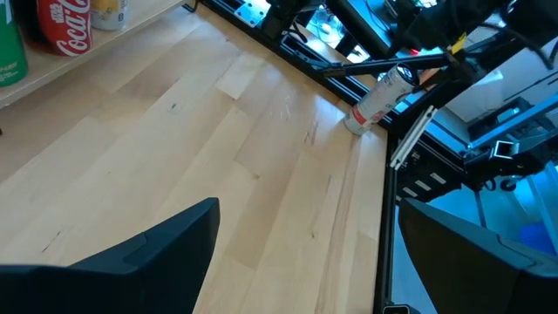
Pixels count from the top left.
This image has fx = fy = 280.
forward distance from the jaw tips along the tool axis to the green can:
0.191 m
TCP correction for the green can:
0.275 m to the left, then 0.039 m up
